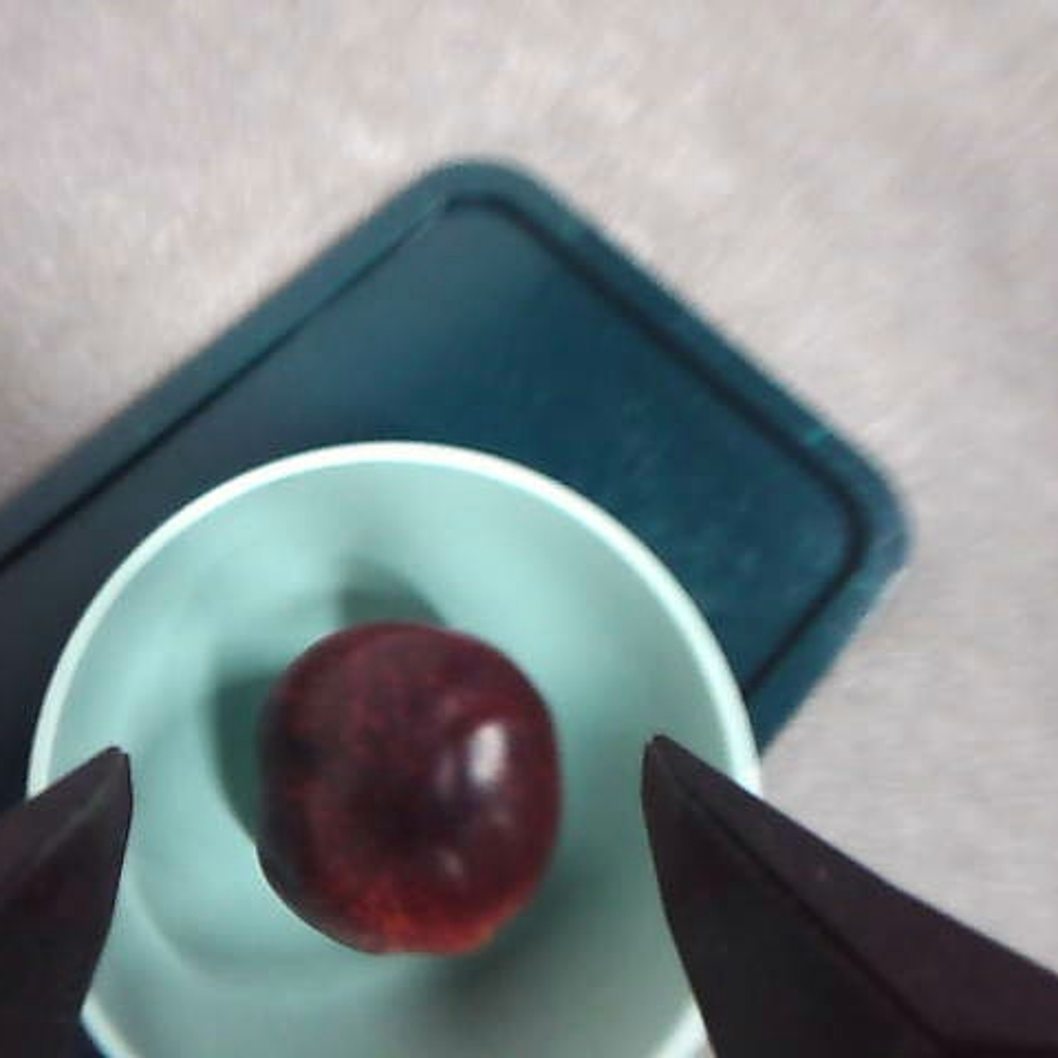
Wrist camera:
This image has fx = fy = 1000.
Measured in 3D, the distance from the apple @ (406, 739) to the bowl @ (322, 541) is 5.2 cm.
Edge to edge, the apple spans 5.6 cm.
In this image, the depth of the tray is roughly 26.6 cm.
